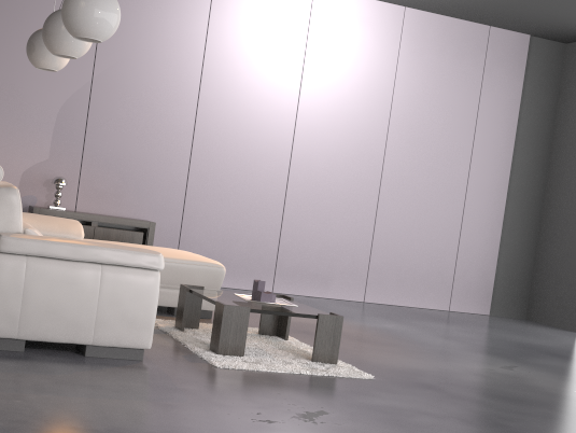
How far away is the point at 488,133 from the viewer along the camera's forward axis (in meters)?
10.1

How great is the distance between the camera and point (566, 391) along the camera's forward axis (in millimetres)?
5540

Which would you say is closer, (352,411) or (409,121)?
(352,411)

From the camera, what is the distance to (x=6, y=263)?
431cm

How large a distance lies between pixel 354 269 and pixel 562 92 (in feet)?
9.94

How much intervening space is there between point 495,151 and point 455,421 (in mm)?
6326

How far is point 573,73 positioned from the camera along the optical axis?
33.5 ft

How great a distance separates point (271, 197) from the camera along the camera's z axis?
9255 millimetres

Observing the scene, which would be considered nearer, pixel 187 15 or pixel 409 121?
pixel 187 15

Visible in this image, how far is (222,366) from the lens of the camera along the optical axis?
4711 mm

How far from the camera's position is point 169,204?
889 centimetres

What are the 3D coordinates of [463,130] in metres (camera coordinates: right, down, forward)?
(1.82, -0.89, 9.98)

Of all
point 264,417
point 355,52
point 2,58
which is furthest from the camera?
point 355,52

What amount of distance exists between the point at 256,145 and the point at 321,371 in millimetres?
4492

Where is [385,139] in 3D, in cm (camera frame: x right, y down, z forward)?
(98, -77, 966)

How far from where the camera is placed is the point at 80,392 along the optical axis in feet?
12.1

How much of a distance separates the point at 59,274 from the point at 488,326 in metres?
5.43

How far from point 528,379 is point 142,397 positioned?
289cm

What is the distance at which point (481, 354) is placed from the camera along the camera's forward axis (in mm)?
6709

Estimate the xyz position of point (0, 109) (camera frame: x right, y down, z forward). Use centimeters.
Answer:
(-251, -94, 830)

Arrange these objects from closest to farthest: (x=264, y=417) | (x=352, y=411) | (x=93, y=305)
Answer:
(x=264, y=417) < (x=352, y=411) < (x=93, y=305)

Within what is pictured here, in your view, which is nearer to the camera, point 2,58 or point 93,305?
point 93,305

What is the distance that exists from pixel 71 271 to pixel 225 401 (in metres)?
1.03
